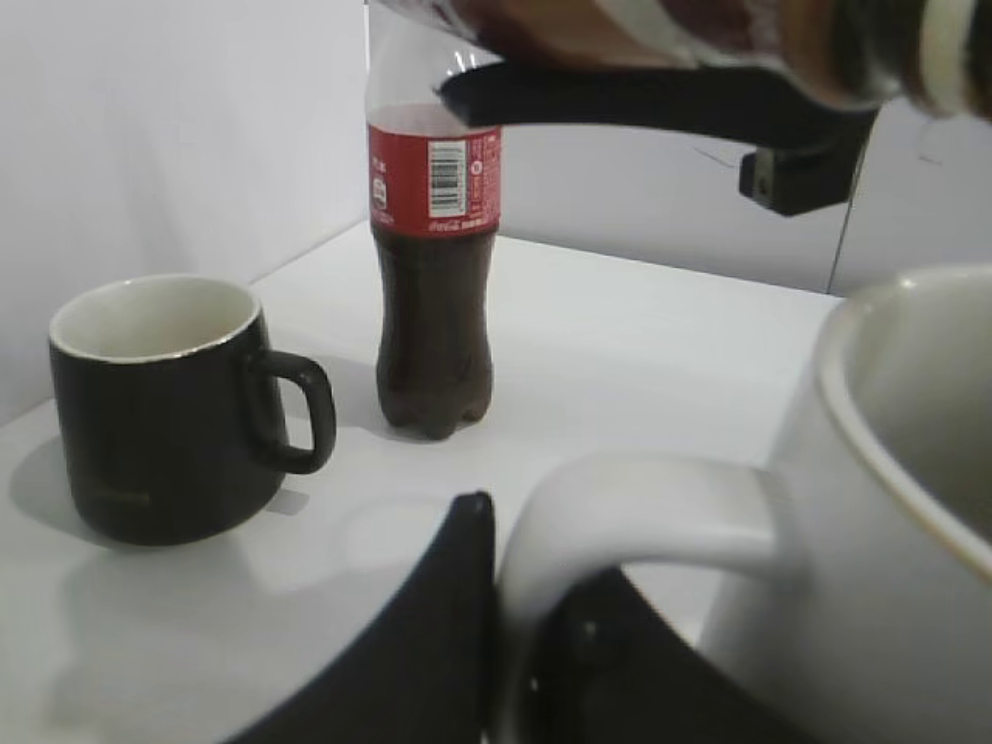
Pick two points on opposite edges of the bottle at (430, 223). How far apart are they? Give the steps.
True span ≈ 5.9 cm
Edges: (371, 223), (498, 223)
Span in pixels = 498 - 371 = 127 px
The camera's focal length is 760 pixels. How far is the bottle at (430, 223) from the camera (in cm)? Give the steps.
Distance from the camera = focal length × true span / span in pixels = 760 × 5.9 / 127 = 35.3 cm
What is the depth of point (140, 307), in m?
0.343
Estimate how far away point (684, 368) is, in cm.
47.5
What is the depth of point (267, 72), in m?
0.529
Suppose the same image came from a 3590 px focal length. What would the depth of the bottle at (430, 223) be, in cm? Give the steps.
Distance from the camera = focal length × true span / span in pixels = 3590 × 5.9 / 127 = 166.8 cm
